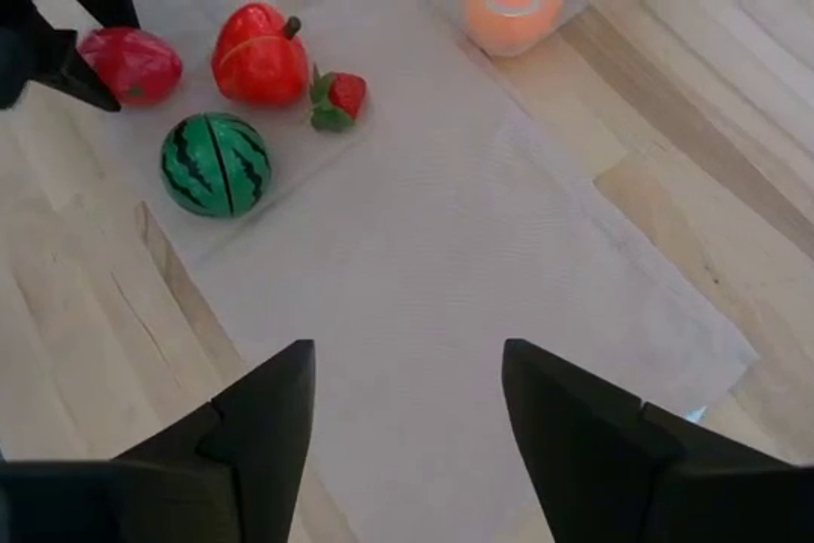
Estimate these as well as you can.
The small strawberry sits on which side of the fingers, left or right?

Left

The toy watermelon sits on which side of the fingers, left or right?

Left

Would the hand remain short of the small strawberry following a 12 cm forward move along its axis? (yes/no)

Yes

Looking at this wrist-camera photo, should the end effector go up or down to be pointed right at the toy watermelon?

Up

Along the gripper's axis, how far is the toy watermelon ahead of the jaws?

17.5 cm

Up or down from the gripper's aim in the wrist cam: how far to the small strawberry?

Up 5.7 cm

